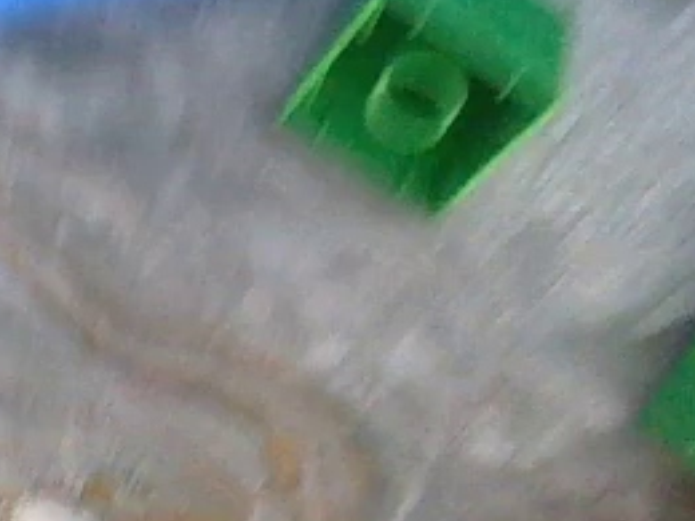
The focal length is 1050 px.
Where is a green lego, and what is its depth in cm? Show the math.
Position in the image: (439, 76)
Opposite edges: (357, 16), (520, 138)
Apparent span = √((520 − 357)² + (138 − 16)²) = 204 px
Real span ≈ 3.0 cm
Depth = focal length × real span / apparent span = 1050 × 3.0 / 204 = 15.4 cm
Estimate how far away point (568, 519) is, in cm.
18.8
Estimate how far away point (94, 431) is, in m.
0.176
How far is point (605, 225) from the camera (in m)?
0.186
